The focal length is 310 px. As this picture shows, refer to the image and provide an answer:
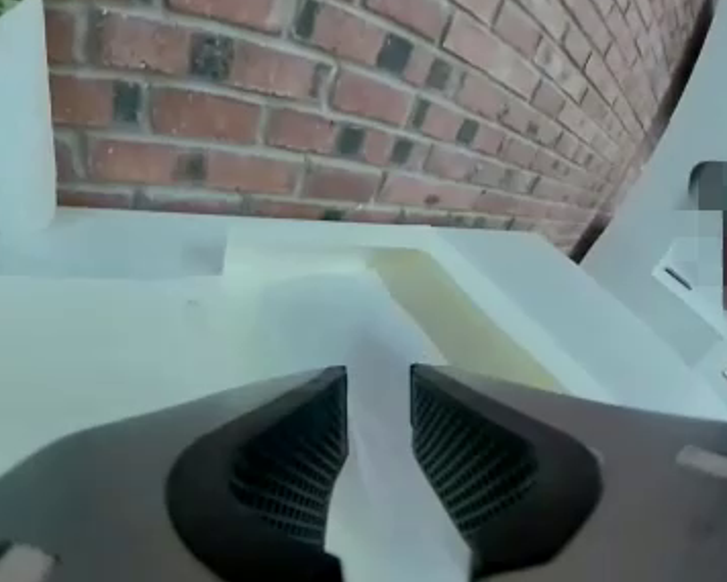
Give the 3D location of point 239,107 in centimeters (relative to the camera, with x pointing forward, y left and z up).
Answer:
(26.3, 12.9, 17.9)

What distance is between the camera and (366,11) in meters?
0.23

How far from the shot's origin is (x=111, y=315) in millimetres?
201

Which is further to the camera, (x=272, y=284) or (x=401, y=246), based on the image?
(x=401, y=246)

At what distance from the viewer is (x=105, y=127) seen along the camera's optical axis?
216 mm

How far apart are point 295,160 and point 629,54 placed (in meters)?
0.84

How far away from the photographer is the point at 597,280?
103.7 cm

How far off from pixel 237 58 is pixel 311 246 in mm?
194

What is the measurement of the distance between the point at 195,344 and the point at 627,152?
1.30m

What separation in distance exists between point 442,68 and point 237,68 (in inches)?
9.95

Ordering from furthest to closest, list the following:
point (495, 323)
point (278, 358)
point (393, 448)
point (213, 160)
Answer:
point (213, 160) → point (495, 323) → point (278, 358) → point (393, 448)

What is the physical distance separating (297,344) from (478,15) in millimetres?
439

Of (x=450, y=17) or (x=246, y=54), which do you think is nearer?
(x=246, y=54)

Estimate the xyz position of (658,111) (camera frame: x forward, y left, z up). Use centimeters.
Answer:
(72.5, -111.0, 61.3)

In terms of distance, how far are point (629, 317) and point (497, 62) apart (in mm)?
579

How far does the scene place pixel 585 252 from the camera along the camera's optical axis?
1245 millimetres

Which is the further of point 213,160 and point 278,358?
point 213,160

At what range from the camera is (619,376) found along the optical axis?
0.37 metres

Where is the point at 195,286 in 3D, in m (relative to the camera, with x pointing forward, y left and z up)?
(0.251, 0.144, -0.001)

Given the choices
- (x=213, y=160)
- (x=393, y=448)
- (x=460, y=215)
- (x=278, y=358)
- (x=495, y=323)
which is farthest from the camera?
(x=460, y=215)

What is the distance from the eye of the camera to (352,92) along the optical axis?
0.984 feet

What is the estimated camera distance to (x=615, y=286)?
3.216 feet

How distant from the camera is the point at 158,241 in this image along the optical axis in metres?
0.27
